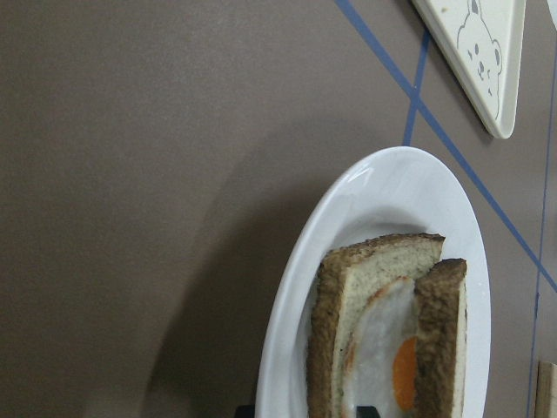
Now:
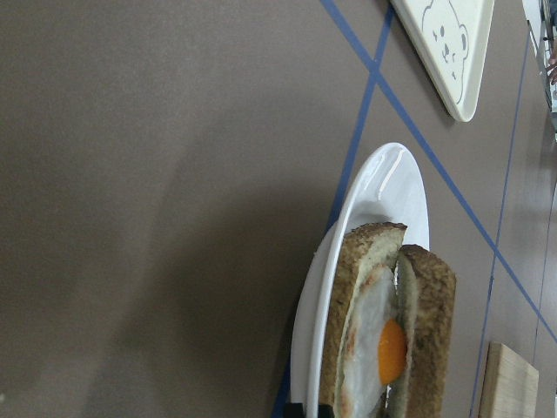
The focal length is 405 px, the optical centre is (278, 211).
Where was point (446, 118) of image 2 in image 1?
[486, 138]
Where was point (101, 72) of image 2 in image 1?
[163, 134]
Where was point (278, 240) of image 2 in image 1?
hidden
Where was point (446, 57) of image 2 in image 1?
[481, 74]
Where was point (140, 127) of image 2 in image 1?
[201, 184]
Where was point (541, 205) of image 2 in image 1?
out of view
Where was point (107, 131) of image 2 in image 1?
[171, 192]
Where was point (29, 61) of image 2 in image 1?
[97, 132]
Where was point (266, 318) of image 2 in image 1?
hidden
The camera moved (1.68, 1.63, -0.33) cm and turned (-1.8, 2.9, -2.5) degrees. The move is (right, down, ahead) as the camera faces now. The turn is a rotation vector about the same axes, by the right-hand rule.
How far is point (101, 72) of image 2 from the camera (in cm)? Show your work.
Match in image 1: (163, 134)
Lens distortion: small
Corrected for the turn = (163, 134) rotated by (1.8, -2.9, 2.5) degrees = (144, 114)
Disparity in x = 144 − 101 = 43 px
Pixels from centre = 144 − 278 = -134 px
Depth = (focal length × move right − pixels from centre × move ahead) ÷ disparity = (405 × 1.68 − (-134) × (-0.33)) ÷ 43 = (680.4 − 44.22) ÷ 43 = 636.18 ÷ 43 = 14.8 cm
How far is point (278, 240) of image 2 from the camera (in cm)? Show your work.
Match in image 1: hidden, so can't triangulate
Depth by eye ≈ 22.4 cm
